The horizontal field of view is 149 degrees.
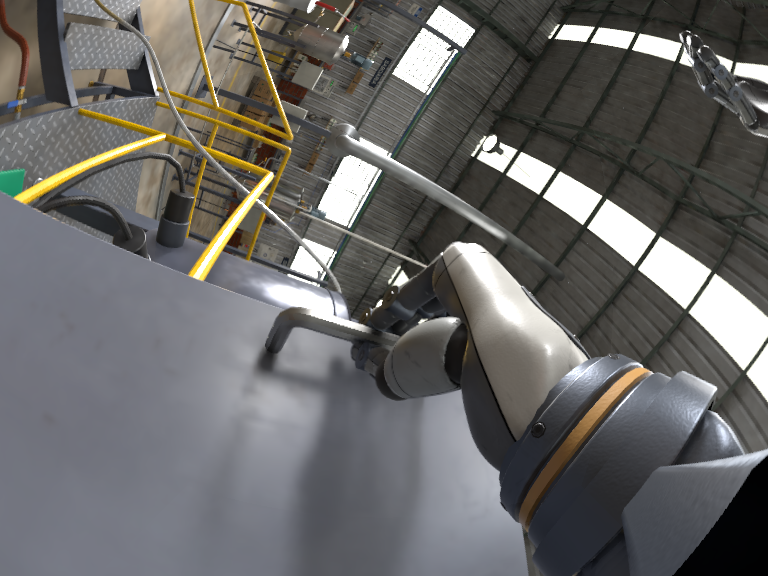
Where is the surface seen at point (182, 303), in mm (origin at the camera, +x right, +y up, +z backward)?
(-133, -10, -161)

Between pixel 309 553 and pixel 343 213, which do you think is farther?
pixel 343 213

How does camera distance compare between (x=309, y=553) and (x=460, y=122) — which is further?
(x=460, y=122)

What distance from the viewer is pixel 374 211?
8479mm

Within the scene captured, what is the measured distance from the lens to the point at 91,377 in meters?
0.097

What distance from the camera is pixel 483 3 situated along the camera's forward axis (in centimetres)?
501.6

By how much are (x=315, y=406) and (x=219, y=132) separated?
17.286 feet

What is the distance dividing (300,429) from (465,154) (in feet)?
29.442

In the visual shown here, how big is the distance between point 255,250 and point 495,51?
9.450 meters

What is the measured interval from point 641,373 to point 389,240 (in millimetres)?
9226

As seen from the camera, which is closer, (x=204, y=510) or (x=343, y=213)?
(x=204, y=510)

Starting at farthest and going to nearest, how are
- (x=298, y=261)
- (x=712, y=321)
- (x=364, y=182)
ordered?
(x=298, y=261), (x=364, y=182), (x=712, y=321)

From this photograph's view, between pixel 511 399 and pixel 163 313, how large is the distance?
191mm

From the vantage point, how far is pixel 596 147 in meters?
4.629

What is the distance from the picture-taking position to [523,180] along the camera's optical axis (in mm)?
6202

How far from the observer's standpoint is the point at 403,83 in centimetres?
641.2

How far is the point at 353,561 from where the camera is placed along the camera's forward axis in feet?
0.368

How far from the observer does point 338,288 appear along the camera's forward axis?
1052 millimetres

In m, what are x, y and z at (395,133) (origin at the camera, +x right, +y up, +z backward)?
(0.313, 4.201, -7.189)

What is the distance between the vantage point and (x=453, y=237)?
7896 millimetres

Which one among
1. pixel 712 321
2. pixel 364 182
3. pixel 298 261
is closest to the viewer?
pixel 712 321

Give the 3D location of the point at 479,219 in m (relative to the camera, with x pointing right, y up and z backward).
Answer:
(1.291, 0.926, -3.737)

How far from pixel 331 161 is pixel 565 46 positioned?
25.716ft
